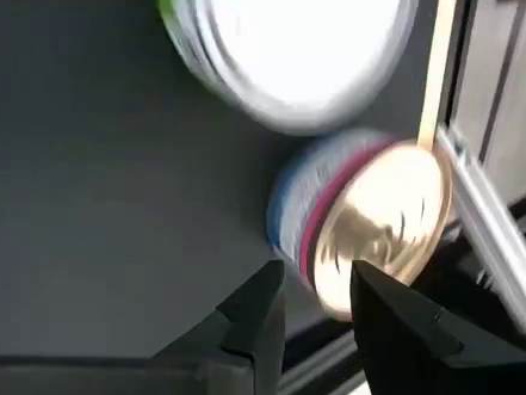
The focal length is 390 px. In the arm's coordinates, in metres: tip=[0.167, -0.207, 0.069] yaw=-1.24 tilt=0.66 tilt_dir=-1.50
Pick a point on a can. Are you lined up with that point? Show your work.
Can: pixel (295, 56)
Where the gripper would land if lowered vertically: (204, 198)
Error right in the picture: about 0.016 m
Error up in the picture: about 0.056 m
Picture right, in the arm's axes = (cos(yaw), sin(yaw)) = (cos(-1.24), sin(-1.24)) = (0.325, -0.946)
Picture up, in the arm's axes = (-sin(yaw), cos(yaw)) = (0.946, 0.325)
Move = error right * picture right + error up * picture up = 0.016 * (0.325, -0.946) + 0.056 * (0.946, 0.325) = (0.058, 0.003) m
Target = tip + move = (0.167, -0.207) + (0.058, 0.003) = (0.225, -0.204) m
Length of the move = sqrt(0.058^2 + 0.003^2) = 0.058 m
Lined up (within 0.02 m)? 0.058 >= 0.02, so no
